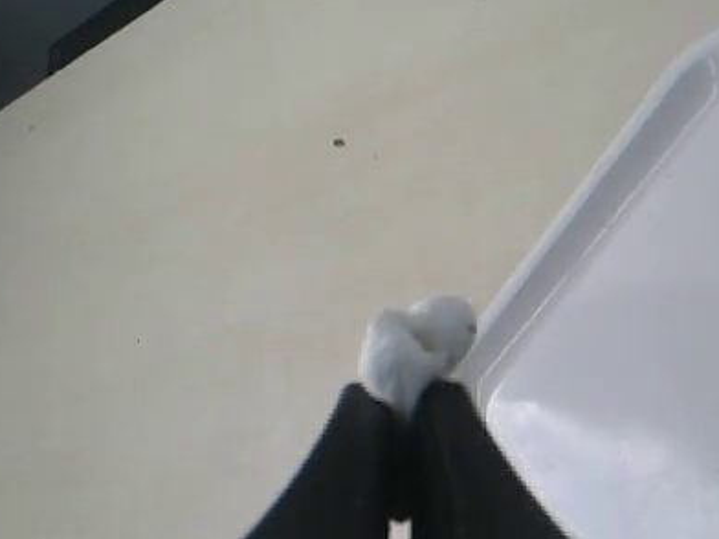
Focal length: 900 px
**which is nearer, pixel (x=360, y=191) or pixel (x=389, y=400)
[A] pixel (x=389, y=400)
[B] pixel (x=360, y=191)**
[A] pixel (x=389, y=400)

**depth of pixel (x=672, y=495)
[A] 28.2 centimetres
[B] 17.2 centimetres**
[A] 28.2 centimetres

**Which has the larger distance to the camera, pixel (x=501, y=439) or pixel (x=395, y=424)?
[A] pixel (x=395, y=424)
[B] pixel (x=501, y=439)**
[B] pixel (x=501, y=439)

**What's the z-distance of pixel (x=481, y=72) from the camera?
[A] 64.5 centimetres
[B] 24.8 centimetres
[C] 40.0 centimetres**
[C] 40.0 centimetres

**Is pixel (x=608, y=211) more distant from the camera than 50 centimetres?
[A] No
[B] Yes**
[A] No

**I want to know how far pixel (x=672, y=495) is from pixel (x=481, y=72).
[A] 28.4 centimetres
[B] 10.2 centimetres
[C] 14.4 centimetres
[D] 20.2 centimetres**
[D] 20.2 centimetres

